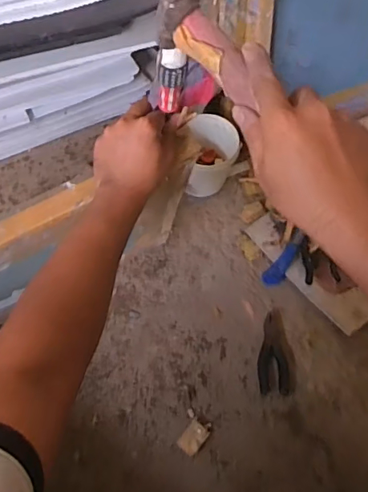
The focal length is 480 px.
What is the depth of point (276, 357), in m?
0.85
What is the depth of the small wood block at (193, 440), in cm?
78.7
